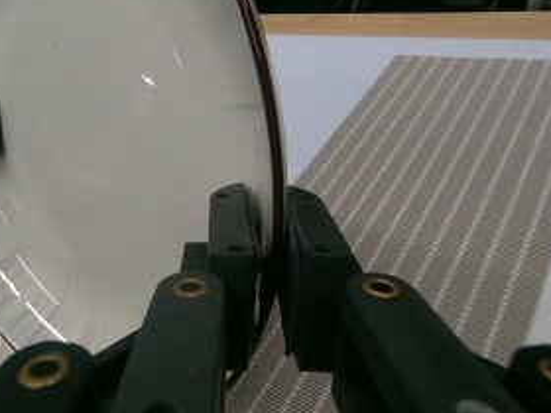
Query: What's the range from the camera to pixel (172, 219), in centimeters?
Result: Pixel (172, 219) sits about 13.8 cm away.
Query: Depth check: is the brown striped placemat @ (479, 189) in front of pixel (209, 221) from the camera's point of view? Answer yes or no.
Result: No.
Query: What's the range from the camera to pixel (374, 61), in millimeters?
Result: Close to 397 mm.
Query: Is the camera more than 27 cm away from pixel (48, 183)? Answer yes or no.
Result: No.
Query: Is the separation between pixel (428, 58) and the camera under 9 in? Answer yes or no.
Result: No.
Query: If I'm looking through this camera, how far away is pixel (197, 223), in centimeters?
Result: I'd estimate 13.0 cm.
